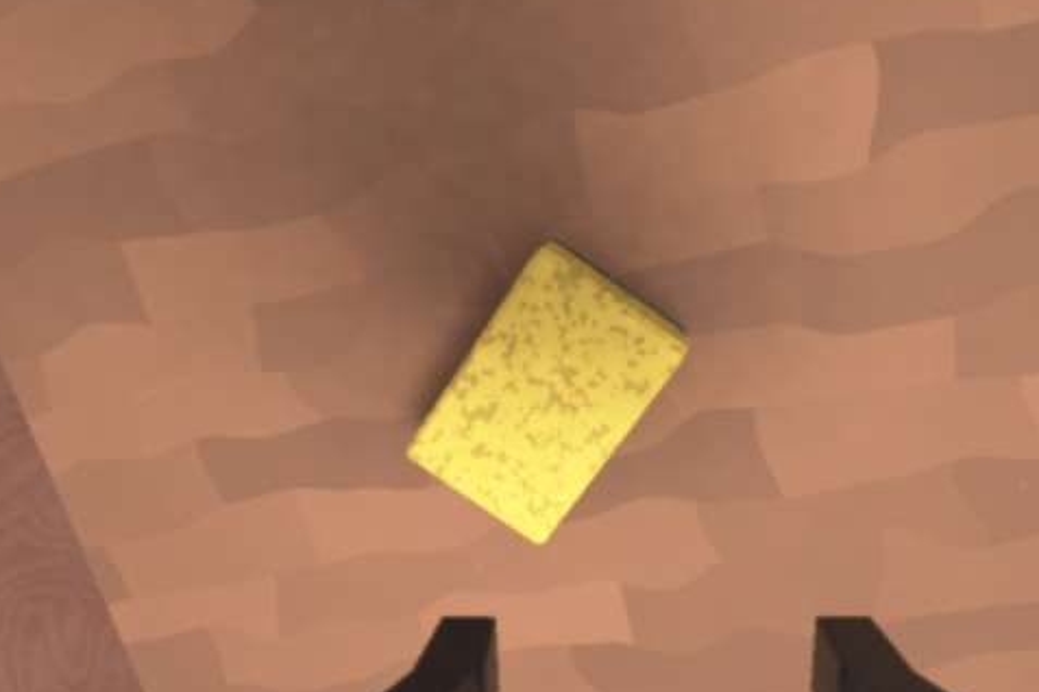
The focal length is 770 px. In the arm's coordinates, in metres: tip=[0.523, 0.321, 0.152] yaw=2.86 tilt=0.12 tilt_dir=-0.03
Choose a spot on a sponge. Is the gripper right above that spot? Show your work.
Sponge: at (547, 390)
Where the gripper would land: (673, 422)
Error right in the image: about -0.041 m
Error up in the image: about 0.018 m
Image right, in the arm's axes = (cos(yaw), sin(yaw)) = (cos(2.86), sin(2.86)) = (-0.961, 0.278)
Image up, in the arm's axes = (-sin(yaw), cos(yaw)) = (-0.278, -0.961)
Move = error right * image right + error up * image up = -0.041 * (-0.961, 0.278) + 0.018 * (-0.278, -0.961) = (0.034, -0.029) m
New position = tip + move = (0.523, 0.321) + (0.034, -0.029) = (0.557, 0.292) m
Length of the move = sqrt(0.034^2 + (-0.029)^2) = 0.045 m
Lined up (within 0.02 m)? 0.045 >= 0.02, so no
